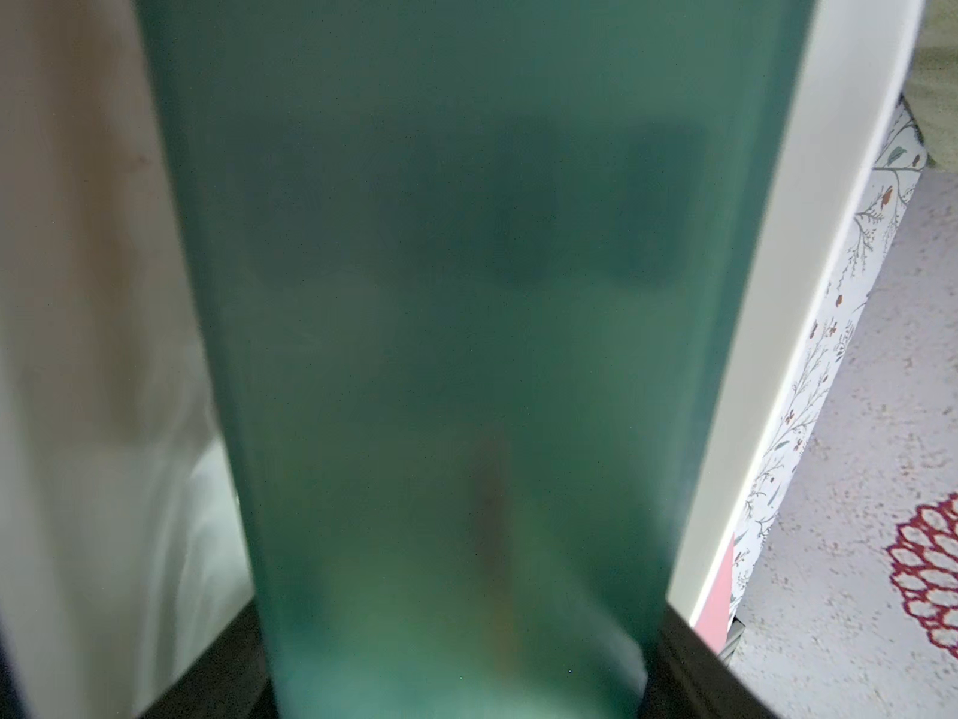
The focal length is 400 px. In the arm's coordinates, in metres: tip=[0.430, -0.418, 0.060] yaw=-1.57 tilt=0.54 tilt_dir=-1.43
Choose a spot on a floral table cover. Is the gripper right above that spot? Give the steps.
Floral table cover: at (852, 279)
Where the gripper would land: (400, 480)
Error right in the picture ≈ 0.331 m
Error up in the picture ≈ 0.021 m
Picture right, in the arm's axes = (cos(yaw), sin(yaw)) = (cos(-1.57), sin(-1.57)) = (0.001, -1.000)
Picture up, in the arm's axes = (-sin(yaw), cos(yaw)) = (1.000, 0.001)
Move = error right · picture right + error up · picture up = 0.331 · (0.001, -1.000) + 0.021 · (1.000, 0.001) = (0.021, -0.331) m
Target = tip + move = (0.430, -0.418) + (0.021, -0.331) = (0.451, -0.749) m
Length of the move = √(0.021² + (-0.331)²) = 0.332 m
Lined up (within 0.02 m)? 0.332 ≥ 0.02, so no
